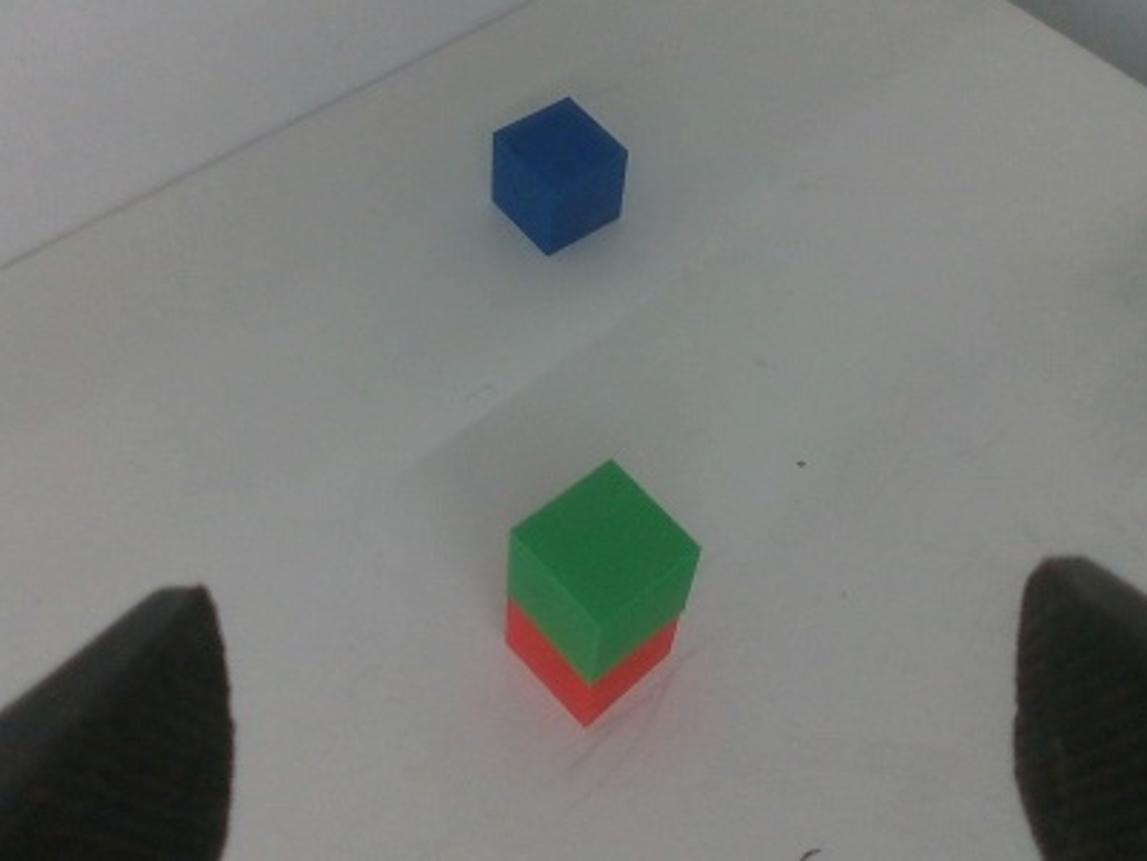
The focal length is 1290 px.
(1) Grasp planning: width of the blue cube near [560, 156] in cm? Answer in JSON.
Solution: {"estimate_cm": 7.5}
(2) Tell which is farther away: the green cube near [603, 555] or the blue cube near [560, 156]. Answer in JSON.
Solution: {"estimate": "blue cube"}
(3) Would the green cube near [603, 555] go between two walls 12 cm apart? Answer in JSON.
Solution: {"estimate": true}
